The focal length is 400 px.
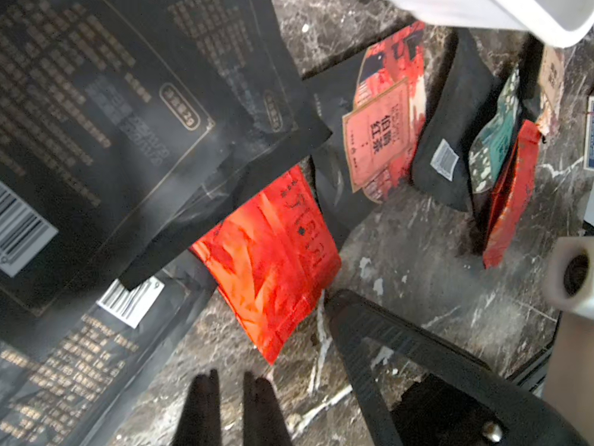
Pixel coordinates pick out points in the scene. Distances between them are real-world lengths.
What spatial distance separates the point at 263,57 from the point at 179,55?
1.31 inches

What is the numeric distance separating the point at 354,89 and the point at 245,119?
0.070 meters

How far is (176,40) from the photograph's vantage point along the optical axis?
105 mm

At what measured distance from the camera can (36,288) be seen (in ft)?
0.329

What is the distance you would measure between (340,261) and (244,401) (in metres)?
0.117

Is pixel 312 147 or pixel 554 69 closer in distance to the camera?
pixel 312 147

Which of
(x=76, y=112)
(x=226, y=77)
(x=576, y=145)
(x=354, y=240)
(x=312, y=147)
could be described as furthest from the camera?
(x=576, y=145)

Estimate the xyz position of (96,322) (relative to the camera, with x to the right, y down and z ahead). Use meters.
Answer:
(-0.061, 0.028, 0.117)

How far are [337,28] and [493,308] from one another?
321mm

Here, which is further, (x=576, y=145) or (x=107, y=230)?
(x=576, y=145)

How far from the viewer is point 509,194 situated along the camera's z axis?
12.37 inches

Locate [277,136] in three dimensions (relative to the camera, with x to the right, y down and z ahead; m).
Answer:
(-0.007, -0.029, 0.137)

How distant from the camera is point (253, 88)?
0.128 metres

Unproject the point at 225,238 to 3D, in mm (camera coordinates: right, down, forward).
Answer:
(-25, 4, 136)

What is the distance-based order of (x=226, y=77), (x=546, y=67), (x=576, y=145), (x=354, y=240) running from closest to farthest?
(x=226, y=77) → (x=354, y=240) → (x=546, y=67) → (x=576, y=145)

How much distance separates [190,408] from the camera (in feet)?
0.274

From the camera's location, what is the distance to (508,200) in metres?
0.316

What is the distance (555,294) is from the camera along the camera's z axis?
192 millimetres

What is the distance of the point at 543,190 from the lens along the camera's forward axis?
16.48 inches

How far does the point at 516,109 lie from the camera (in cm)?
30.2

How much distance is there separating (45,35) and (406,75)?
0.541 ft

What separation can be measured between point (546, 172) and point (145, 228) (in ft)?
1.340

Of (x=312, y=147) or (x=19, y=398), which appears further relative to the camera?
(x=312, y=147)
